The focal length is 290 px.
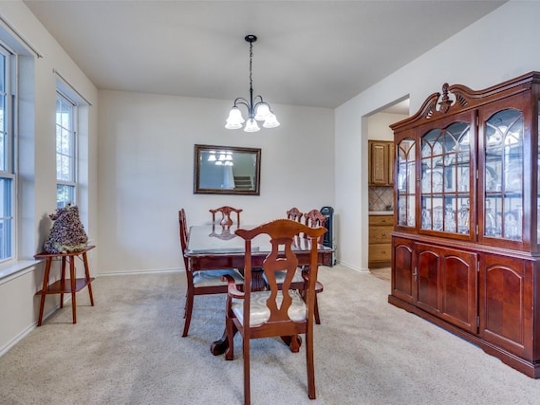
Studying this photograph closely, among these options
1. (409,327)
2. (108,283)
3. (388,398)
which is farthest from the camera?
(108,283)

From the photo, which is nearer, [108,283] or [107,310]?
[107,310]

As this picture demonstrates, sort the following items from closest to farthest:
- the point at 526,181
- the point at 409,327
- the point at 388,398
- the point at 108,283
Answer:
the point at 388,398
the point at 526,181
the point at 409,327
the point at 108,283

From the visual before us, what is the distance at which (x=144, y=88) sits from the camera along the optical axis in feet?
13.2

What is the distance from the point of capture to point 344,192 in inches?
189

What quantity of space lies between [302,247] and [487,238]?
1.31 metres

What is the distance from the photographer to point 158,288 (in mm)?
3487

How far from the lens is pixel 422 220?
108 inches

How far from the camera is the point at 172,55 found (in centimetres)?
310

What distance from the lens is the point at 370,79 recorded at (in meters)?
3.83

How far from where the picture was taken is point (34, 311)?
2.37 meters

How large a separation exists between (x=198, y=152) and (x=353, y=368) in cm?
347

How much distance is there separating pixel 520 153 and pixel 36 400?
326 centimetres

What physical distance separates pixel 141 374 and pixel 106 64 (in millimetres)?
3248

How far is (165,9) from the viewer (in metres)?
2.34

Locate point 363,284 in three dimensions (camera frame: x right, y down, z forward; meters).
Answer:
(1.20, 1.05, 3.77)

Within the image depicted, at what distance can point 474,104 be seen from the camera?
2.22 meters

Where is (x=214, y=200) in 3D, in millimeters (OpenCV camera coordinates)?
(-876, -29, 4478)

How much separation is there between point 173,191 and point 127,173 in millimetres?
686

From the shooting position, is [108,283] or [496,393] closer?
[496,393]

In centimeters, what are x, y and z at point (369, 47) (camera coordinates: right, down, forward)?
(102, -159, 301)

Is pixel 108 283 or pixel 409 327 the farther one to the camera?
pixel 108 283

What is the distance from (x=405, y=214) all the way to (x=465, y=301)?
3.15 feet
